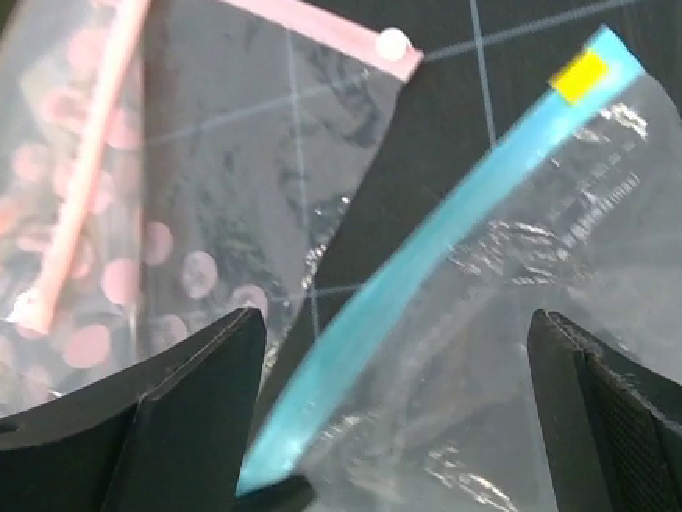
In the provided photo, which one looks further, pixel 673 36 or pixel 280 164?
pixel 280 164

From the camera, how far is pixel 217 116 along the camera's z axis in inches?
14.01

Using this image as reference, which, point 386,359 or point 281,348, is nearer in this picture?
point 386,359

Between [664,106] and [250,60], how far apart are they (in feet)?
0.718

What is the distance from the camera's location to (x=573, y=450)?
10.6 centimetres

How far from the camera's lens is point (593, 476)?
0.310 feet

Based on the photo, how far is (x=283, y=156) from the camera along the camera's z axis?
33.3 cm

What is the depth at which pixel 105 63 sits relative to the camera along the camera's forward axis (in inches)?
14.71

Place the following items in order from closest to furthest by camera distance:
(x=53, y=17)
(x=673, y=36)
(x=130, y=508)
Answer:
(x=130, y=508) → (x=673, y=36) → (x=53, y=17)

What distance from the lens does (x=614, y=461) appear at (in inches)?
3.37

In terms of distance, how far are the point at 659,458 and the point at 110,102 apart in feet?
1.177

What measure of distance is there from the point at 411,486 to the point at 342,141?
0.174 meters

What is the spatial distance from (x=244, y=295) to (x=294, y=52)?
0.135 metres

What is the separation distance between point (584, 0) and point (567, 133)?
0.204ft

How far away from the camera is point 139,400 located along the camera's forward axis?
0.087 meters

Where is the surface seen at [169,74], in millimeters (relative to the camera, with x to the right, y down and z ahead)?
(-102, -109, 376)

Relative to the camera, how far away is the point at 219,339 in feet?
0.385

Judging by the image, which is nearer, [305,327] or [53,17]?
[305,327]

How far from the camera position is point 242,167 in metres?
0.344

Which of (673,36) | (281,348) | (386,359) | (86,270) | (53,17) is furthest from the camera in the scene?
(53,17)

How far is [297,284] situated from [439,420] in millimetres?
100

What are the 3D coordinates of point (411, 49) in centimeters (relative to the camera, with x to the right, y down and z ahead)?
(3.5, -10.3, 30.2)

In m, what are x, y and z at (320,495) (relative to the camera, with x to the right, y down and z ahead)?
(-0.009, 0.117, 0.301)
